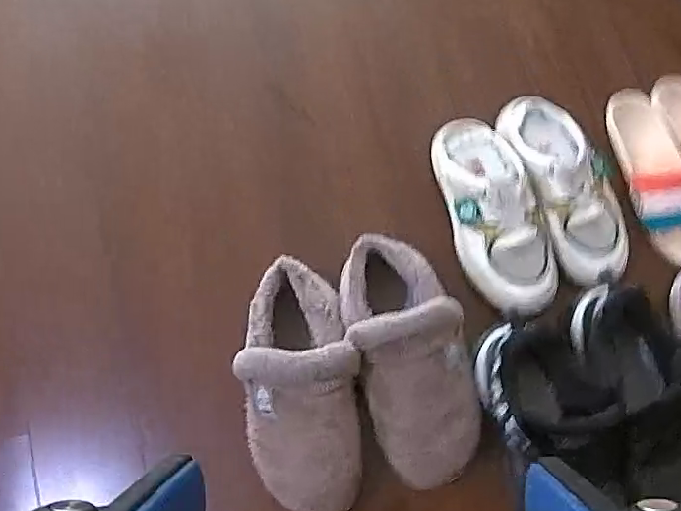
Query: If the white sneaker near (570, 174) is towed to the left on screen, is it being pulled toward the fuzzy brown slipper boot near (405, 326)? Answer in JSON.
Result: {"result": "yes"}
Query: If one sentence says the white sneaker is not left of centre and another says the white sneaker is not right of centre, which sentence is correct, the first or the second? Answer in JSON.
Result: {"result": "the first"}
